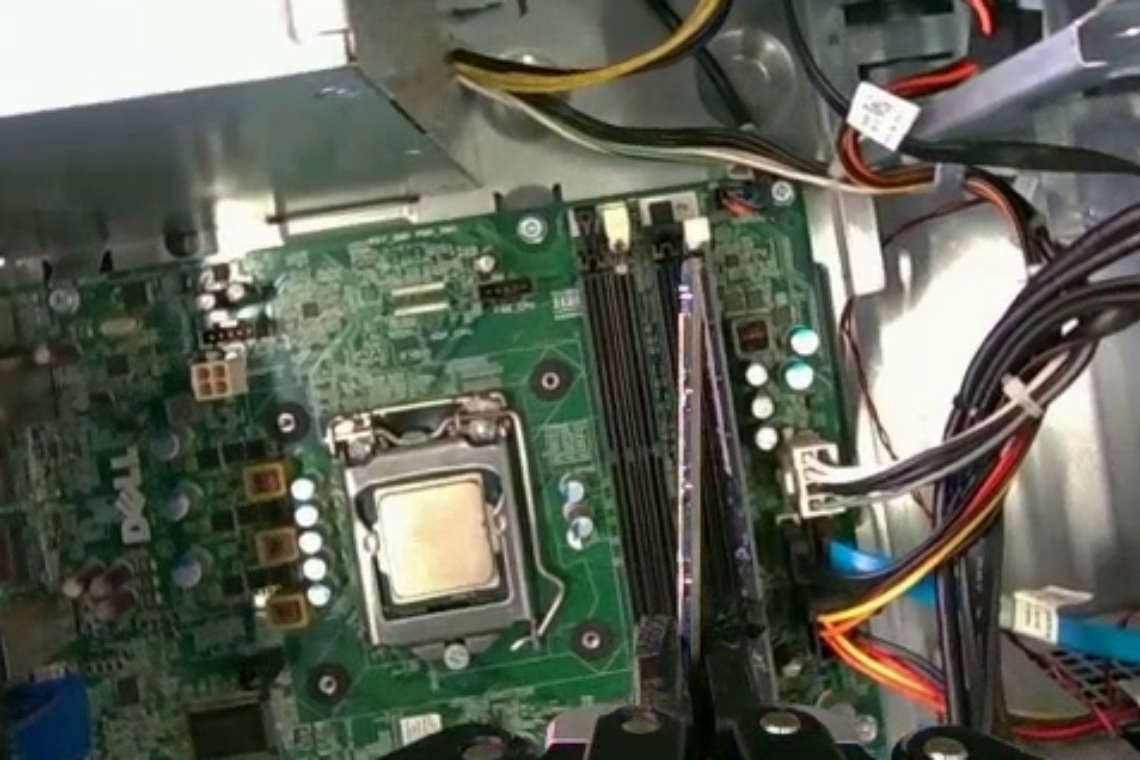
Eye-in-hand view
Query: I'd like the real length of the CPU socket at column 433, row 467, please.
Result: 7 centimeters
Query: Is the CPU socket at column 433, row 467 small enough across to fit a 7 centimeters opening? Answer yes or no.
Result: yes
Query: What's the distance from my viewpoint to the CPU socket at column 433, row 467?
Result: 26 centimeters
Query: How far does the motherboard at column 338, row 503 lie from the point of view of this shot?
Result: 27 centimeters
